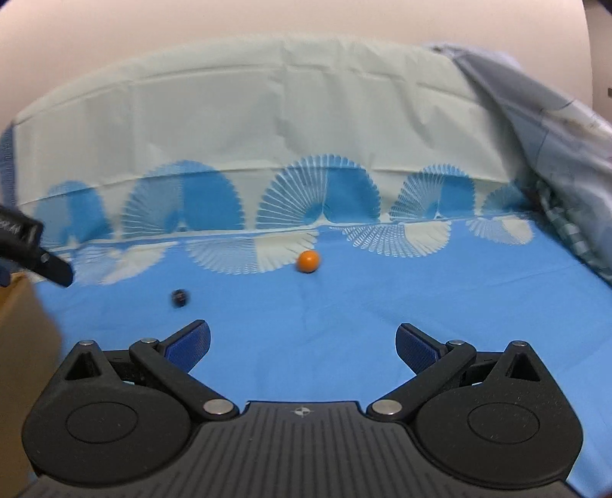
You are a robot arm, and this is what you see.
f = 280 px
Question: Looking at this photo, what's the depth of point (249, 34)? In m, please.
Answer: 0.533 m

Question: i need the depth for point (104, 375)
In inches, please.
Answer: 2.4 in

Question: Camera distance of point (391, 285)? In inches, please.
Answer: 17.4 in

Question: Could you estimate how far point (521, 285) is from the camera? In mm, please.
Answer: 415 mm

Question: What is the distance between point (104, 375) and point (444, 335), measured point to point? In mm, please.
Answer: 379 mm

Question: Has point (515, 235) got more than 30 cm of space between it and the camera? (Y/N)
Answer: Y

